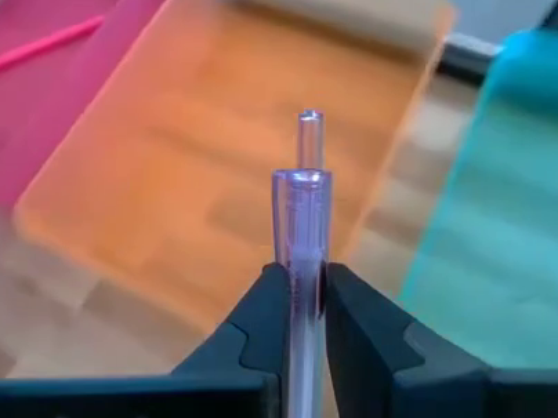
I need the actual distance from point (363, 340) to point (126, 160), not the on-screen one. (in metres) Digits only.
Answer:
0.302
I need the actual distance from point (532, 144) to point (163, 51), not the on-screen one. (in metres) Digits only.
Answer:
0.277
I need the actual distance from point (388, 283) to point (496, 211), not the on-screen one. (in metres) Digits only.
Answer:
0.091
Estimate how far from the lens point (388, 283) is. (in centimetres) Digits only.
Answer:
29.5
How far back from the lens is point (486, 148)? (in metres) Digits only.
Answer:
0.327
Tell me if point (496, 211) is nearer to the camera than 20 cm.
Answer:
no
